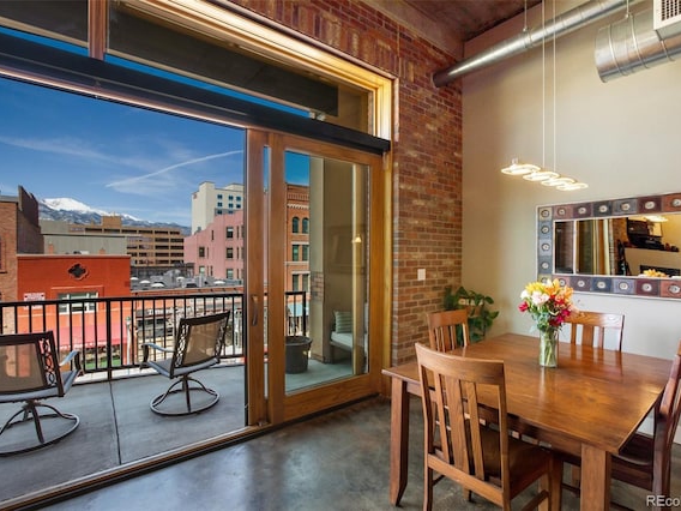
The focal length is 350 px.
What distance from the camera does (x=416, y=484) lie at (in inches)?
86.6

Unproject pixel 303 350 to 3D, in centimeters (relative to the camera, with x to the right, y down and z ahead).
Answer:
(-33, 87, 315)

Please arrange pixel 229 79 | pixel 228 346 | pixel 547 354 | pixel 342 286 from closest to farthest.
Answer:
pixel 547 354 < pixel 229 79 < pixel 342 286 < pixel 228 346

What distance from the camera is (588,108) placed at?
316 centimetres

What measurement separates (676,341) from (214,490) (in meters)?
3.53

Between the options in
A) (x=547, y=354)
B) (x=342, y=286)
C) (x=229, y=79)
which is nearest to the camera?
(x=547, y=354)

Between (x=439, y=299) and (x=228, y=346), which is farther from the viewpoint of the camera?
(x=228, y=346)

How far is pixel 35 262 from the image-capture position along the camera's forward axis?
133 inches

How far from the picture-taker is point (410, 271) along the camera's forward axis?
3580 millimetres

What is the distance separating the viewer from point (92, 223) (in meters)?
3.81

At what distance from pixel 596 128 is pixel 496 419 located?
114 inches

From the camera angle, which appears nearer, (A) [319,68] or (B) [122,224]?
(A) [319,68]

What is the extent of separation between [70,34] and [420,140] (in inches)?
116

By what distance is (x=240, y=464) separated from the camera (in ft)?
7.81

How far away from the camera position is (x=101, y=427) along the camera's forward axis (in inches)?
115

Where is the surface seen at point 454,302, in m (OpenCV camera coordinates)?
(1.27, 0.53, 3.85)

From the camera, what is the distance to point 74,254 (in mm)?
3698

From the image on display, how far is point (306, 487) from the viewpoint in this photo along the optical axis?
2.15 m

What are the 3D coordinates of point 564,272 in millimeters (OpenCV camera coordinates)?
(2128, 166, 3302)

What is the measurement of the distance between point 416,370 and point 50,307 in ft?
12.7

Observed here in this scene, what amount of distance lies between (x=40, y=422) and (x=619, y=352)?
446cm

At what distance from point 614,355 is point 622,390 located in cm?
71
